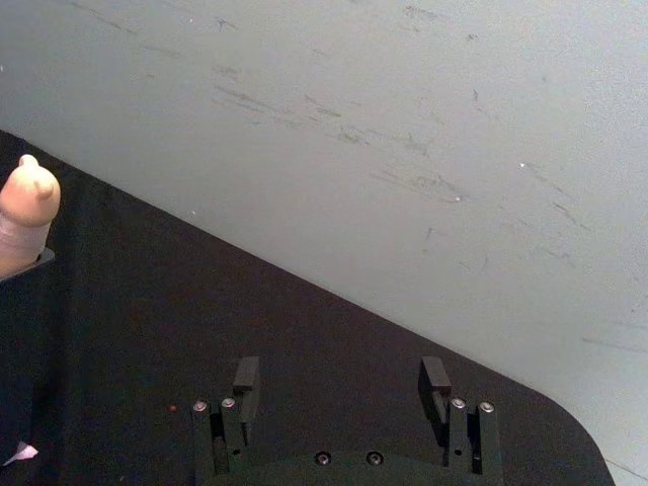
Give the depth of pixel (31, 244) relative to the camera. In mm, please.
147
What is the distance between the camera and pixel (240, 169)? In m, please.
0.437
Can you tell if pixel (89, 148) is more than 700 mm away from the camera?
no
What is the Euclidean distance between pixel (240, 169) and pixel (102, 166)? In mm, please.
186
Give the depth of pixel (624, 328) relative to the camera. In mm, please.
386
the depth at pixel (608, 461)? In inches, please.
17.4
